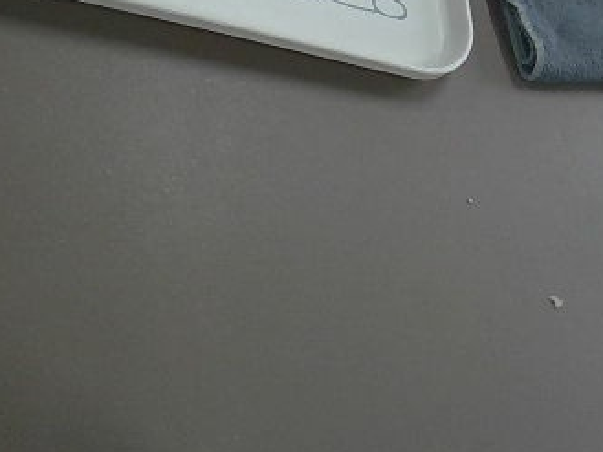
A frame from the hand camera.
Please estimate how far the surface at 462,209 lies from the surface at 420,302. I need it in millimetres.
Around 52 millimetres
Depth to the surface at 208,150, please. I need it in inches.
Around 12.8 inches
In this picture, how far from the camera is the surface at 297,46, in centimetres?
Around 35.4 centimetres
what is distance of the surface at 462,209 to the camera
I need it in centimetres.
Around 37.1 centimetres
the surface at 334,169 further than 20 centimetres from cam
Yes
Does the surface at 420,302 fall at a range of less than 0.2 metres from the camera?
No
